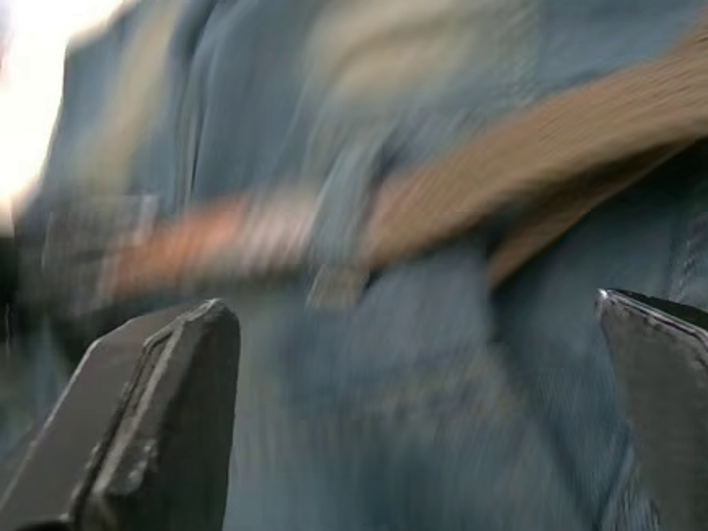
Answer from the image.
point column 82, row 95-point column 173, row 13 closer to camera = point column 173, row 13
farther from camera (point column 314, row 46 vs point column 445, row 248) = point column 314, row 46
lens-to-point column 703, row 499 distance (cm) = 7.0
